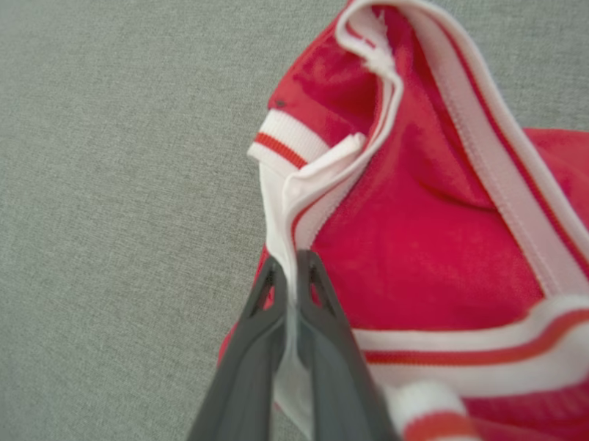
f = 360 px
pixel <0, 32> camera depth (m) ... 0.348
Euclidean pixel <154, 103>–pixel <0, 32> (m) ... 0.266
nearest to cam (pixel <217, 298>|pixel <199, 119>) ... pixel <217, 298>
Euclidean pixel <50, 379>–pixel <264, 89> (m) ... 0.209
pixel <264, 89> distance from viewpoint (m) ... 0.207
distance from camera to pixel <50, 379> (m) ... 0.199
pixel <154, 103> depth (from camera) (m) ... 0.231
